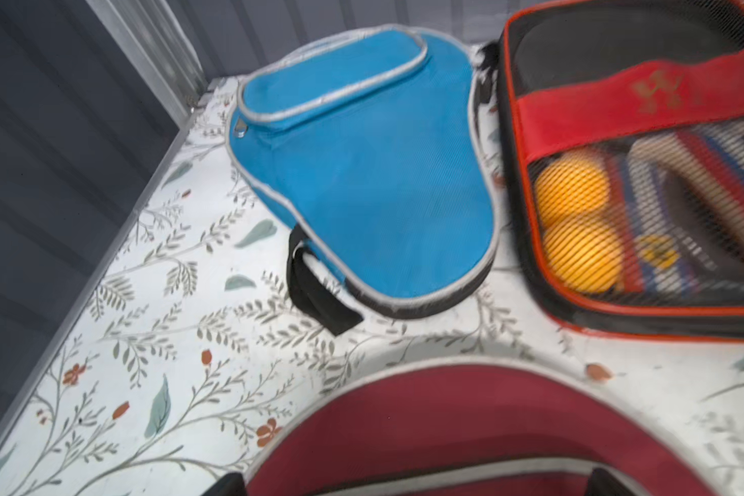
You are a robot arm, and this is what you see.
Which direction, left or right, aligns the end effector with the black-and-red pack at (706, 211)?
Going by the photo, right.
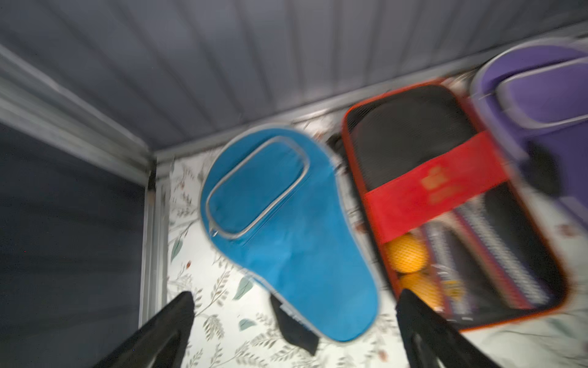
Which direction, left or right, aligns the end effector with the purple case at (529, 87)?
Going by the photo, right.
